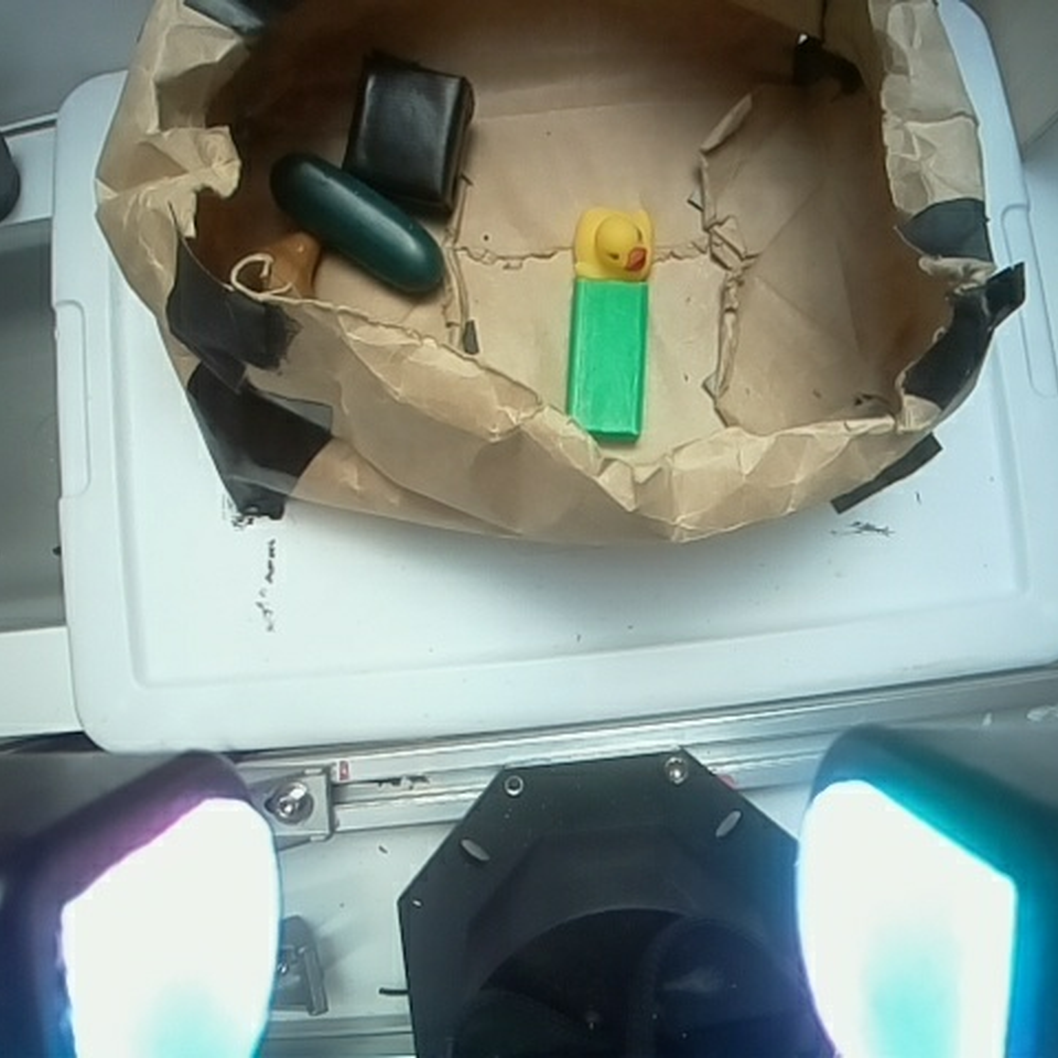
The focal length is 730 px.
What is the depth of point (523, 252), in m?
0.298
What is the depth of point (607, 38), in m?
0.288
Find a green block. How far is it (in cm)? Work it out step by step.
Position in the image: (607, 309)
Endpoints: (603, 439), (611, 280)
Size in the image = √((611 - 603)² + (439 - 280)²) = 159 px
Actual size ≈ 6.3 cm
Distance = focal length × actual size / size in the image = 730 × 6.3 / 159 = 28.9 cm
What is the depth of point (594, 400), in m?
0.281
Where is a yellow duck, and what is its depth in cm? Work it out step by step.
Position in the image: (611, 241)
Endpoints: (576, 242), (651, 246)
Size in the image = √((651 - 576)² + (246 - 242)²) = 75 px
Actual size ≈ 3.0 cm
Distance = focal length × actual size / size in the image = 730 × 3.0 / 75 = 29.2 cm
